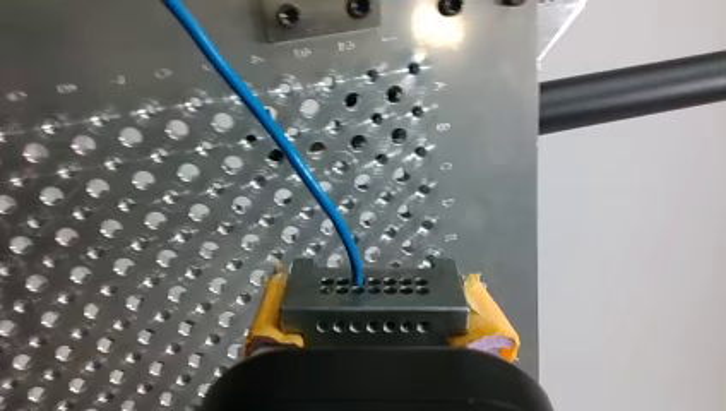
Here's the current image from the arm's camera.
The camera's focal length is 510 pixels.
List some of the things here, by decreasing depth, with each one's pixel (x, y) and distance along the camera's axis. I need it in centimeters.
1. black tube: [589, 100], 28.8 cm
2. perforated metal plate: [144, 211], 24.1 cm

